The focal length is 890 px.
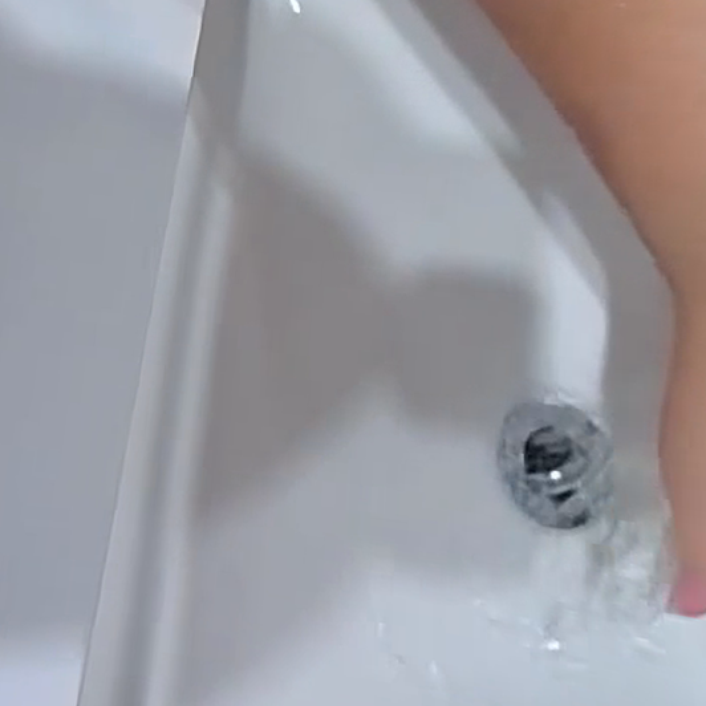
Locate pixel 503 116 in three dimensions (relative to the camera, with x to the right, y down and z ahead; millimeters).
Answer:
(74, -120, 449)

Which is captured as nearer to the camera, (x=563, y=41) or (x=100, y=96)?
(x=563, y=41)

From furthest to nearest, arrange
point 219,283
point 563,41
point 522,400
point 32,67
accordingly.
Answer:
point 522,400 > point 219,283 > point 32,67 > point 563,41

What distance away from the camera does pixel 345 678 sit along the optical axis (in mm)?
380

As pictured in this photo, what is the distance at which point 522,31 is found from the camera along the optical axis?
9.35 inches

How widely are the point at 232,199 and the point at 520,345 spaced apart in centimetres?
16.8

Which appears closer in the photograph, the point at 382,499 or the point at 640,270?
the point at 382,499

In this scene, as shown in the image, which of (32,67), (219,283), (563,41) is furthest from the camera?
(219,283)

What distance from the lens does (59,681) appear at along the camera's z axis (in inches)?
9.53

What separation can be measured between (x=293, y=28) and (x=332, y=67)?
0.026 meters

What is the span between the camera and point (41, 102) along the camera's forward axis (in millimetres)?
271

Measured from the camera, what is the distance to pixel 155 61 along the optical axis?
0.286 m

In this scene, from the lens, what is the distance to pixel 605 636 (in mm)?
441

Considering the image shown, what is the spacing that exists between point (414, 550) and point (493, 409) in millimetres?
79

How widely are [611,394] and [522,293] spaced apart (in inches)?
2.56

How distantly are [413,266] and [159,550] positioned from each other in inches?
7.51

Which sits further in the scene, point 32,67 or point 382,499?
point 382,499

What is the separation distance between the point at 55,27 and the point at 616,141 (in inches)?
7.10

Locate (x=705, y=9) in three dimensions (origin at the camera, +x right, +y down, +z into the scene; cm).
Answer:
(8.3, -8.3, 21.7)

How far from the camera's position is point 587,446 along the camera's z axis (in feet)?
1.530

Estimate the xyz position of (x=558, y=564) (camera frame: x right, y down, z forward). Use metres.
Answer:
(0.089, 0.091, 0.447)

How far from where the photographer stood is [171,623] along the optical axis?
0.329 m

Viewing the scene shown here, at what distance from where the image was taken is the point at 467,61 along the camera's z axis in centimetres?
43.4
